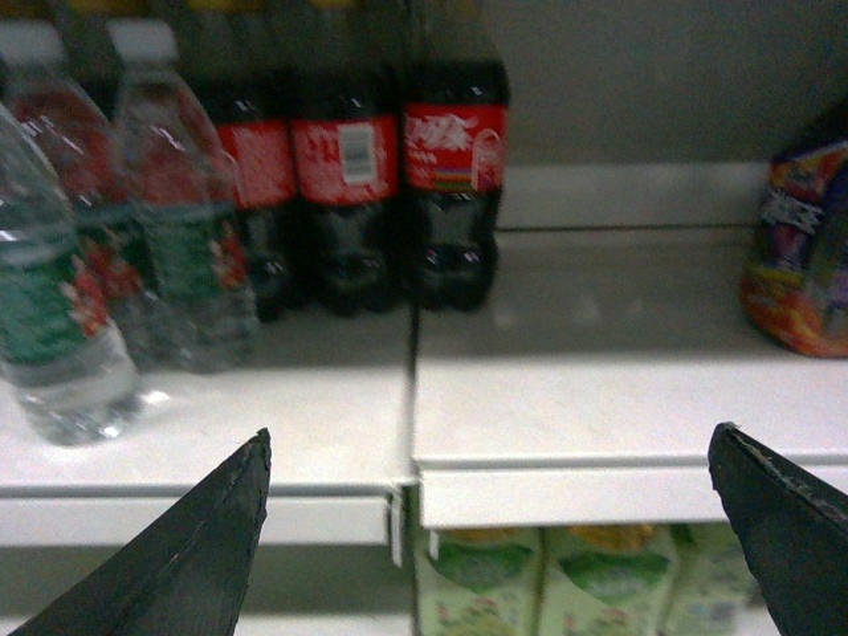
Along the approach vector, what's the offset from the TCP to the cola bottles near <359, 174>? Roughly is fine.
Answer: About 12in.
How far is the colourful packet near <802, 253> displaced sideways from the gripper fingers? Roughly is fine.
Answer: Looks like 9in right.
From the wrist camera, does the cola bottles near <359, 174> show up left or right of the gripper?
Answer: Pretty sure it's left.
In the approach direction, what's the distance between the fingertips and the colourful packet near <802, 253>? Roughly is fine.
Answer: Still 10in.
